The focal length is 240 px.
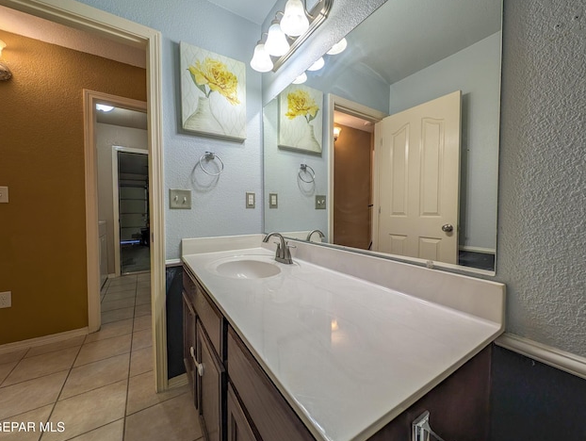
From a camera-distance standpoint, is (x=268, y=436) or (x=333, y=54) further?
(x=333, y=54)

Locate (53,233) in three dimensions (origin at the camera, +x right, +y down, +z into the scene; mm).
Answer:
(-1888, 101, 1849)

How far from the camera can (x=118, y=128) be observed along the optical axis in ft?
11.5

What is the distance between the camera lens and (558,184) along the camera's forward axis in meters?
0.50

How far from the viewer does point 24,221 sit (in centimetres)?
175

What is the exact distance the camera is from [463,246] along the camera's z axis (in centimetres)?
68

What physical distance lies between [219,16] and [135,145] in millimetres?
2952

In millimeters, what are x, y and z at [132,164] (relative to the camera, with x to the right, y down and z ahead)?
(-3027, -1055, 4433)

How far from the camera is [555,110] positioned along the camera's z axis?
497mm

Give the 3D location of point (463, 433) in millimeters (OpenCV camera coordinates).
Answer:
(366, 458, 507)

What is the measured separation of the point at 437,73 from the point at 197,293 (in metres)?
1.20

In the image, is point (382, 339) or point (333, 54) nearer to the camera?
point (382, 339)

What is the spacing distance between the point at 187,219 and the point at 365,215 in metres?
1.01

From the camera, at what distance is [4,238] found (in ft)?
5.57

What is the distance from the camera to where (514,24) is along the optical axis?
0.55m

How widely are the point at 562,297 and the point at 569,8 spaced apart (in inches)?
23.3

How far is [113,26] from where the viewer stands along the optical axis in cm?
116

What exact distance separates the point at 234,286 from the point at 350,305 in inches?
16.1

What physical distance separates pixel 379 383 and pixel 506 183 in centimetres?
56

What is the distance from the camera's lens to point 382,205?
0.93 meters

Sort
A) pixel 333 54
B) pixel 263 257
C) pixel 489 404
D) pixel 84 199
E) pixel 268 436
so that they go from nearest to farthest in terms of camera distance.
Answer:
pixel 268 436
pixel 489 404
pixel 333 54
pixel 263 257
pixel 84 199

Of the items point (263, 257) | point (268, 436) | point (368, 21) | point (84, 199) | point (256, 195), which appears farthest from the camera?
point (84, 199)

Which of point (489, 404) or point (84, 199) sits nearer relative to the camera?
point (489, 404)
